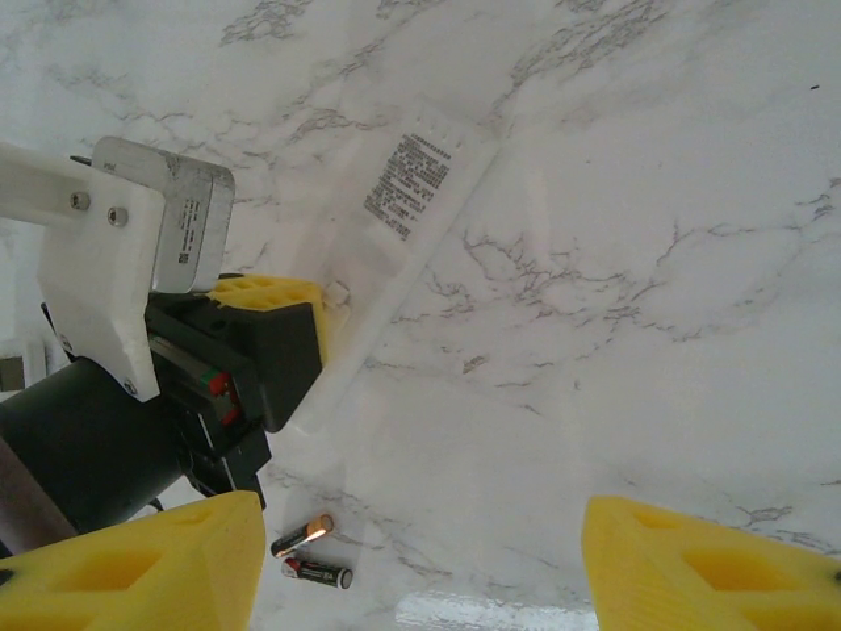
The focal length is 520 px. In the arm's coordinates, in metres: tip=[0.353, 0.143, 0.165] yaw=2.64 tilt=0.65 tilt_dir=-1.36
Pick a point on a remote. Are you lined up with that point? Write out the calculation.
Remote: pixel (408, 184)
Spot straight below the gripper: (579, 415)
Gap right in the image ≈ -0.073 m
Gap up in the image ≈ 0.107 m
Image right, in the arm's axes = (cos(yaw), sin(yaw)) = (cos(2.64), sin(2.64)) = (-0.877, 0.481)
Image up, in the arm's axes = (-sin(yaw), cos(yaw)) = (-0.481, -0.877)
Move = gap right · image right + gap up · image up = -0.073 · (-0.877, 0.481) + 0.107 · (-0.481, -0.877) = (0.013, -0.129) m
Goal = tip + move = (0.353, 0.143) + (0.013, -0.129) = (0.366, 0.014) m
Length of the move = √(0.013² + (-0.129)²) = 0.130 m
Lined up (within 0.02 m)? 0.130 ≥ 0.02, so no
